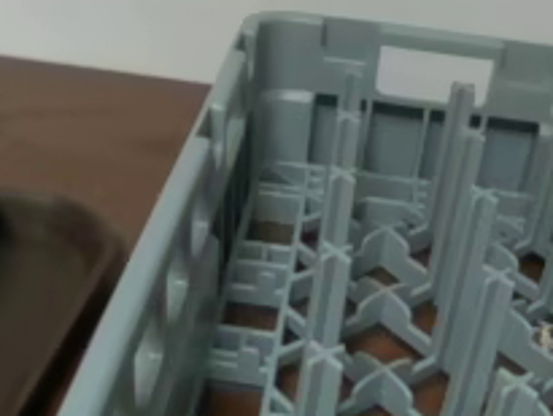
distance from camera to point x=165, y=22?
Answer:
about 600 mm
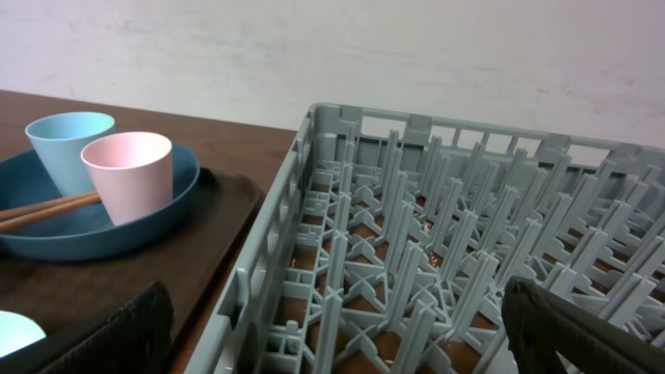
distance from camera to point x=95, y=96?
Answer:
about 627 mm
